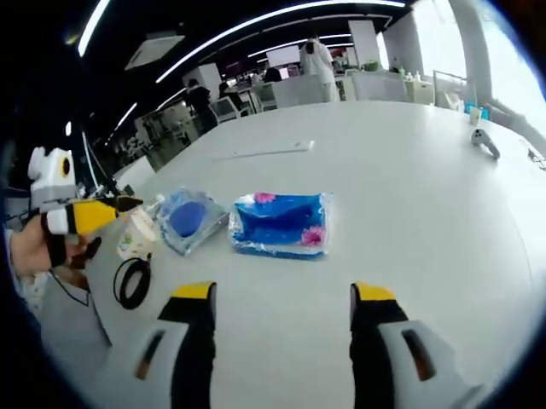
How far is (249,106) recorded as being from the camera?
2.928 metres

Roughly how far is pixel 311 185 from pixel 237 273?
0.620 ft

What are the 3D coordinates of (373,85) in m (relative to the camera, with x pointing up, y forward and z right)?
(0.921, 0.992, 0.702)

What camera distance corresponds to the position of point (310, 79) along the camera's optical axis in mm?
1227

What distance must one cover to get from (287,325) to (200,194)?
1.030 ft

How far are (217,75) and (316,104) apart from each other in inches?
194.48

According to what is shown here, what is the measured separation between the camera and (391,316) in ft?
0.181

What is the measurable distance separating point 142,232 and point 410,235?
0.445 m

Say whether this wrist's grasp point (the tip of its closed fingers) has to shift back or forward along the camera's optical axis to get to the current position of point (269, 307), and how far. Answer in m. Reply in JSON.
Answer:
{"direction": "forward", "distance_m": 0.043}

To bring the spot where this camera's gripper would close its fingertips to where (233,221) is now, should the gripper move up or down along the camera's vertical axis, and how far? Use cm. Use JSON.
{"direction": "up", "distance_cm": 3.5}

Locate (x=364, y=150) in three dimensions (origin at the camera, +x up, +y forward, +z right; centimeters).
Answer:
(12.6, 35.3, 18.7)

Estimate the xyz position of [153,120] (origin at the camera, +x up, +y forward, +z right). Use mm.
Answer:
(2554, 3837, -3757)

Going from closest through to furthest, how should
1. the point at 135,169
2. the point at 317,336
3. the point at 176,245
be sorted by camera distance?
the point at 317,336, the point at 176,245, the point at 135,169

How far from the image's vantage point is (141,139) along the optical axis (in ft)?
12.425

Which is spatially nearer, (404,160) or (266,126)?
(404,160)

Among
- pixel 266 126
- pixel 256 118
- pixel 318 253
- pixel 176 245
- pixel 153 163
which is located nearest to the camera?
pixel 318 253

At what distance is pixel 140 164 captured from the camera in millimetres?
1593

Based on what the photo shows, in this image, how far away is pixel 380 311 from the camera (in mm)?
62

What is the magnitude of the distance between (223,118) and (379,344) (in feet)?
10.322

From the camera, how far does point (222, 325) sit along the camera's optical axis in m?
0.162

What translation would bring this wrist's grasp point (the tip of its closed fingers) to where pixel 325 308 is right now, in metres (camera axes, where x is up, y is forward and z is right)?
(-0.046, 0.027, 0.034)

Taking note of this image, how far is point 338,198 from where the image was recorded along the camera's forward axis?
0.267 metres

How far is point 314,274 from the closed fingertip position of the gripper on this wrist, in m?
0.068

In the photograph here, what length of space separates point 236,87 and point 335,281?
3.857 meters

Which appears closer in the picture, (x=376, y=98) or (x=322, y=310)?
(x=322, y=310)

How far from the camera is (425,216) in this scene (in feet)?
0.627

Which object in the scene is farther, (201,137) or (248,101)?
(248,101)
